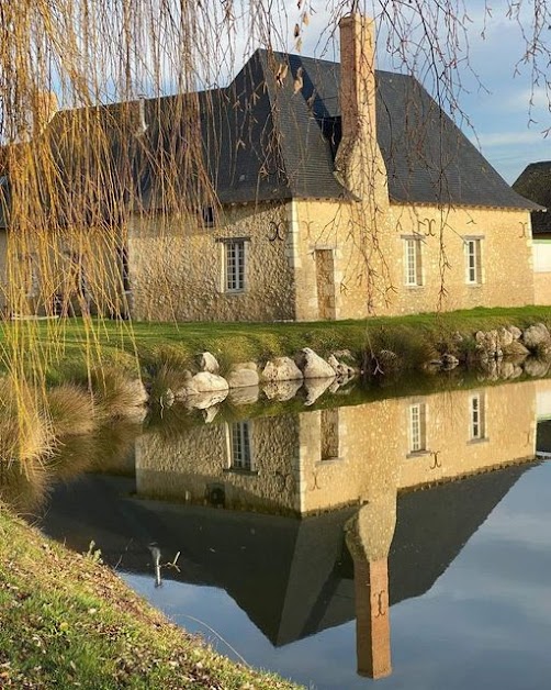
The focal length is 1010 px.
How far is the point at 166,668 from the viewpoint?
3865 millimetres

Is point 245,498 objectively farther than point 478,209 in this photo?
No

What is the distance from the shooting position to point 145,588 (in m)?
6.46

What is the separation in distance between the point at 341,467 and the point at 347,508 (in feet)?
4.98

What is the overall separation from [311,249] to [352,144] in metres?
15.9

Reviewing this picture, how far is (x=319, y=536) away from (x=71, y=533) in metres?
1.90

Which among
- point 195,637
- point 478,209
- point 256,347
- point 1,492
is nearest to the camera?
point 195,637

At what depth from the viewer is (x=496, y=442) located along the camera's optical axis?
11.7 m

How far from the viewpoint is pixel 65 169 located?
147 inches

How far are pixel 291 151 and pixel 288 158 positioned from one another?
0.16m

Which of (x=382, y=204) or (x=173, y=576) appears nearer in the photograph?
(x=173, y=576)

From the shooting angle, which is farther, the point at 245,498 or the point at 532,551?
the point at 245,498

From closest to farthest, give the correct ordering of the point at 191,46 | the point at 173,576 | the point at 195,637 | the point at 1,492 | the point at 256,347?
the point at 191,46 → the point at 195,637 → the point at 173,576 → the point at 1,492 → the point at 256,347

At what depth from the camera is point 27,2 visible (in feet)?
10.5

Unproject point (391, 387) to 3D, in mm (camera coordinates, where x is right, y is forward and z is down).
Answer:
(1772, 15453, 647)

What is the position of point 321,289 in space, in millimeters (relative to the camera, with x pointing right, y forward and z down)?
(860, 19062, -1047)

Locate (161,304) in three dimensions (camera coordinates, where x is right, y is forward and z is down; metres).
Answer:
(-2.24, 19.88, -0.79)

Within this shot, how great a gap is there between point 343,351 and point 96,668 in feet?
43.3

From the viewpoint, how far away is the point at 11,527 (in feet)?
21.1

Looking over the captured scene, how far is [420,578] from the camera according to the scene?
693 centimetres

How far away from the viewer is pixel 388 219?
19750 millimetres

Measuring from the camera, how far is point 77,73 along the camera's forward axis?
3232 millimetres

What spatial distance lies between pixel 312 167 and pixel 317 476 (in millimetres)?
9630
